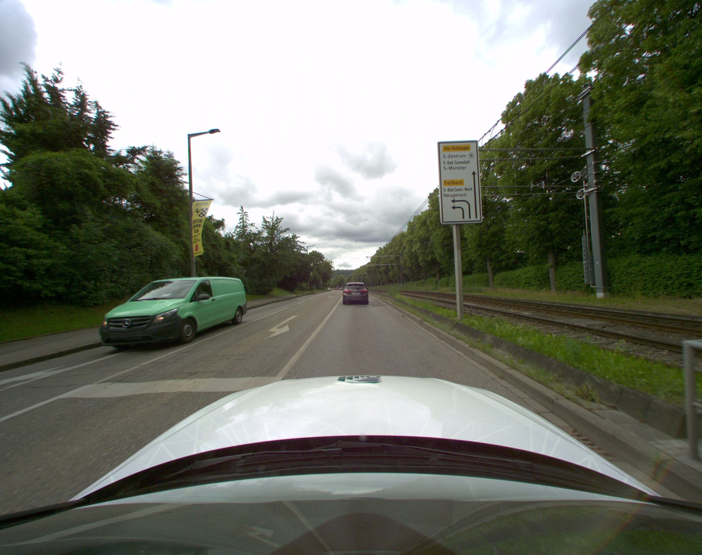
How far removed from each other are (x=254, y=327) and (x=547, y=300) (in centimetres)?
1518

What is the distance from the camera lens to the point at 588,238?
570 inches

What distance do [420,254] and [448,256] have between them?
935cm

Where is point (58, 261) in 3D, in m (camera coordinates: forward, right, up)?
(9.69, -10.97, 0.53)

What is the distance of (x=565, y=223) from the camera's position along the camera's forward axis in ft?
54.0

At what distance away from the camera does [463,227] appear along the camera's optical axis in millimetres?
31238

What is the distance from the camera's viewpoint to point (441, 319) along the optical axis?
8172 mm

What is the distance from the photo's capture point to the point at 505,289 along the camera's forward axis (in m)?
21.9

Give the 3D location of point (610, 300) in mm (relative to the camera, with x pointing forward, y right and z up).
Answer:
(11976, 11625, -1112)

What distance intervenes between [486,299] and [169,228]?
2368 centimetres

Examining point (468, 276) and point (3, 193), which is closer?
point (3, 193)

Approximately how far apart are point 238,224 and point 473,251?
2709cm

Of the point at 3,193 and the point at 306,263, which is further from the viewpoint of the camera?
the point at 306,263

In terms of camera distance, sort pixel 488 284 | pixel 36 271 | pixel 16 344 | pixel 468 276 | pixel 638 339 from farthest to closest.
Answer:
pixel 468 276
pixel 488 284
pixel 36 271
pixel 16 344
pixel 638 339

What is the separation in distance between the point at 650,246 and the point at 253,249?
117ft

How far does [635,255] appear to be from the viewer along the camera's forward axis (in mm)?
12995

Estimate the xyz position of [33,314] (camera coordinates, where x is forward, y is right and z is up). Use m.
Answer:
(9.25, -11.36, -1.34)

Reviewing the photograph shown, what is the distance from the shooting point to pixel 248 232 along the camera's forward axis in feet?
104

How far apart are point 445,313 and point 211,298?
7.66m

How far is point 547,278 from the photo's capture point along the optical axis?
737 inches

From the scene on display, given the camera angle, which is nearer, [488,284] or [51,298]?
[51,298]

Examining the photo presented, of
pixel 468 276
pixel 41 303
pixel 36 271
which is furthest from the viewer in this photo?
pixel 468 276

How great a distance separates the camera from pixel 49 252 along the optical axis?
9954 millimetres
